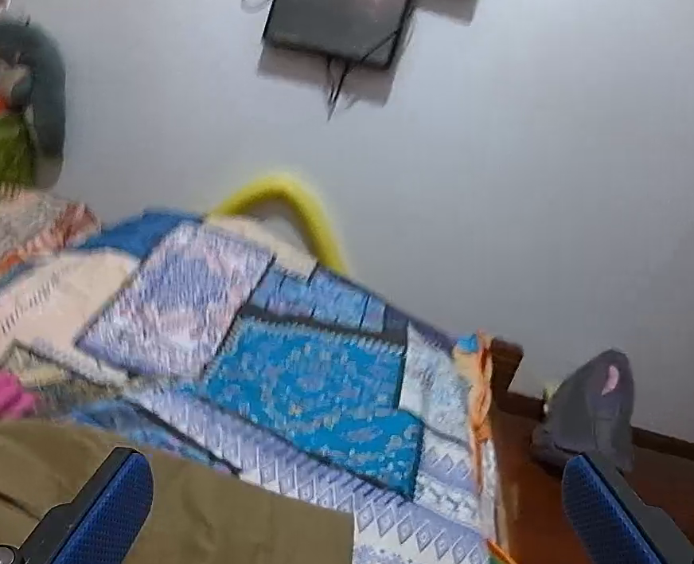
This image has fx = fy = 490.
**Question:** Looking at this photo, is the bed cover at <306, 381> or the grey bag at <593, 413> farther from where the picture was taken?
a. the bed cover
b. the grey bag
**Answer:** b.

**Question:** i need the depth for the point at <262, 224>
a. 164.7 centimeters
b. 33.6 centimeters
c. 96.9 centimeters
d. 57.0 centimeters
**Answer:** a.

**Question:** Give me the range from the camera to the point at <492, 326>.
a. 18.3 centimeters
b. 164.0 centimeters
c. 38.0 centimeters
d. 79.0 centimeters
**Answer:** b.

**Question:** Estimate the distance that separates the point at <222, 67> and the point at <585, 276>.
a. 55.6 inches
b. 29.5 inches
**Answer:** a.

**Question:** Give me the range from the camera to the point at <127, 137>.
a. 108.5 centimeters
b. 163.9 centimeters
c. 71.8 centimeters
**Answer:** b.

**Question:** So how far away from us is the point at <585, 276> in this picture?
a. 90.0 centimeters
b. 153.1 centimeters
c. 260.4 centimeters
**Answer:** b.

